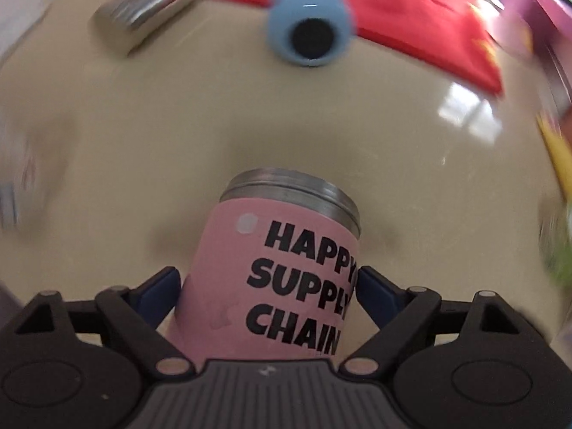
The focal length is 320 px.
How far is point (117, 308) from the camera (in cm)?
8.0
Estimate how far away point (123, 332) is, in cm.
6.7
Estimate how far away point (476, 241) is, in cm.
22.5
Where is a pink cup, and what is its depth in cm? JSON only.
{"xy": [268, 289], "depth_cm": 10.5}
